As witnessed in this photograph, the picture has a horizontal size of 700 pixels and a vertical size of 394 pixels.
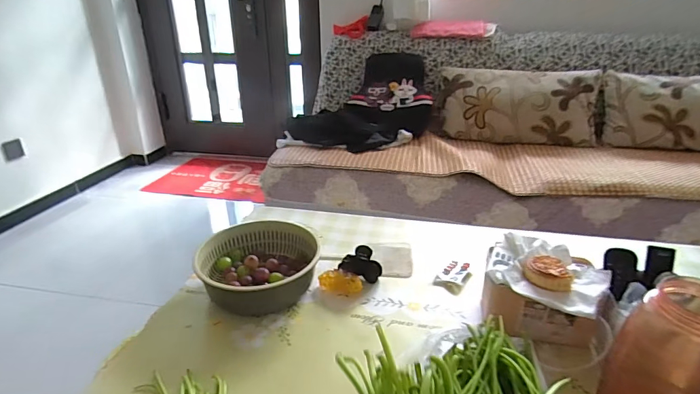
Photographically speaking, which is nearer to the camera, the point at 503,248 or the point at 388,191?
the point at 503,248

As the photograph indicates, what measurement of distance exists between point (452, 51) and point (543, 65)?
0.419 meters

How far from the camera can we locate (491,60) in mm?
1931

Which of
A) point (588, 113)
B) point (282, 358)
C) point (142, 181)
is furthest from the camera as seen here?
point (142, 181)

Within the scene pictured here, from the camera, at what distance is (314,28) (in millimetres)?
2555

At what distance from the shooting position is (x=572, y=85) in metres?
1.712

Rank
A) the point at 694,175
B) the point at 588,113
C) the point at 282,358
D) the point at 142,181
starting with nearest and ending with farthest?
the point at 282,358, the point at 694,175, the point at 588,113, the point at 142,181

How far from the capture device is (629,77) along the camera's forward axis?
1.748m

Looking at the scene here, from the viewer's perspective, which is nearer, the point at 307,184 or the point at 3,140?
the point at 307,184

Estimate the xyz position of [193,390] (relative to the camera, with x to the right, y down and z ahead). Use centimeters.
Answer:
(-20.9, 25.8, 55.0)

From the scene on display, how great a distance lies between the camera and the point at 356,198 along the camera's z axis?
56.82 inches

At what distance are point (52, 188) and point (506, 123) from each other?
236.1 centimetres

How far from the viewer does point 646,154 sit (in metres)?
1.579

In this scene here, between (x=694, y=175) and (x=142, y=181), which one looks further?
(x=142, y=181)

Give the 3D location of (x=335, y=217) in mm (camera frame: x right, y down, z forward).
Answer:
(-35, 50, 1018)

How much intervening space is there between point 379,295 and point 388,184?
0.713 metres

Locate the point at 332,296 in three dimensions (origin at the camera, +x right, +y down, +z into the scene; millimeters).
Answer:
(-31, 178, 735)

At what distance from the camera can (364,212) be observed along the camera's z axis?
143.2 cm

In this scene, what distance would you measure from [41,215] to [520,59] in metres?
2.498

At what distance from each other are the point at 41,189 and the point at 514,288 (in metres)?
2.469

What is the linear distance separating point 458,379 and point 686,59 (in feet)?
6.786

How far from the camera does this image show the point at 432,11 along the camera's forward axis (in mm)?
2054

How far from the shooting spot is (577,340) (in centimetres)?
61.9
